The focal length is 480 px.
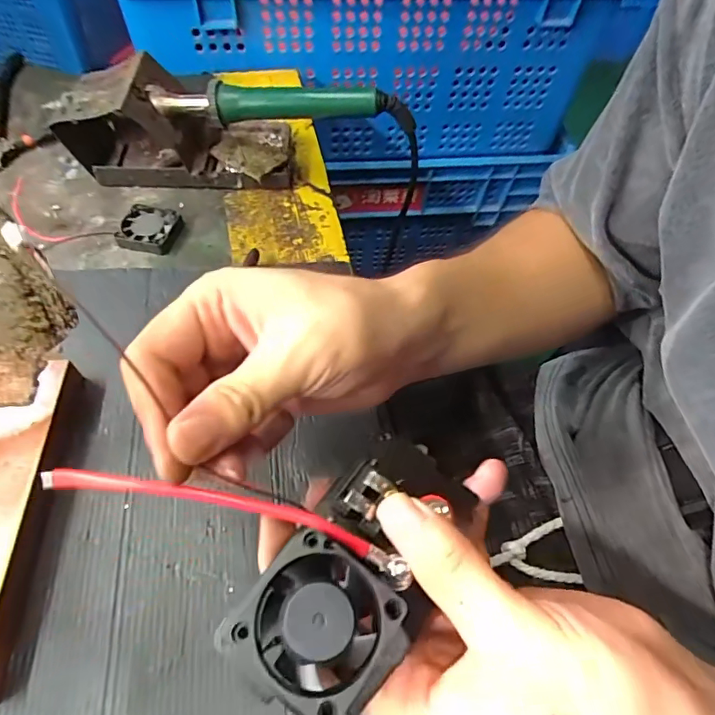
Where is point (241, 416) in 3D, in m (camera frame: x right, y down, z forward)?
(-0.041, 0.021, 0.172)

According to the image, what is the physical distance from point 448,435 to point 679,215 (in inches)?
9.09

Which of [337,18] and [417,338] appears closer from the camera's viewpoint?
[417,338]

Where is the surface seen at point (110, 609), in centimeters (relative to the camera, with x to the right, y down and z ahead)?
(-12.3, 12.6, 24.1)

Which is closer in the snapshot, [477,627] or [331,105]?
[477,627]

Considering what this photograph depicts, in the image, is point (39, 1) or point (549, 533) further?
point (39, 1)

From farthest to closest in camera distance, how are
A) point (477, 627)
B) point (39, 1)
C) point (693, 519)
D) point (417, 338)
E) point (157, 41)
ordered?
point (39, 1) > point (157, 41) > point (693, 519) > point (417, 338) > point (477, 627)

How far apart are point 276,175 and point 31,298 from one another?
0.23m

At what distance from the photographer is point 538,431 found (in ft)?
1.29

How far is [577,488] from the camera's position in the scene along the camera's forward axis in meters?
0.34

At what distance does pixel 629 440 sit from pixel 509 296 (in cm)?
15.2

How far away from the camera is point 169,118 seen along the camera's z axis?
0.38 meters

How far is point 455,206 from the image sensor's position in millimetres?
752

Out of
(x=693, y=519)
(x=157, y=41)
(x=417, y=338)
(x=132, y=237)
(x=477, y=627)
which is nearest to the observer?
(x=477, y=627)

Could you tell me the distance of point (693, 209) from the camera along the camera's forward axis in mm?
235

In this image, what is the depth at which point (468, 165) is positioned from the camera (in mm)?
678

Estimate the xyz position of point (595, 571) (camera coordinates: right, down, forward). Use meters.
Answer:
(0.154, 0.138, 0.313)

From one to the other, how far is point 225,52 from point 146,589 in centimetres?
52.7

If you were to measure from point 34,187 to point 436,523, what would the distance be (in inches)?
16.77

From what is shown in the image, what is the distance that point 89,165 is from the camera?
393 mm

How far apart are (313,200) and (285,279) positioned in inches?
9.37

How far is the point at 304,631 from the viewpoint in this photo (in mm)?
145

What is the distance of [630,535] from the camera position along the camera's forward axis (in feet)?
1.01
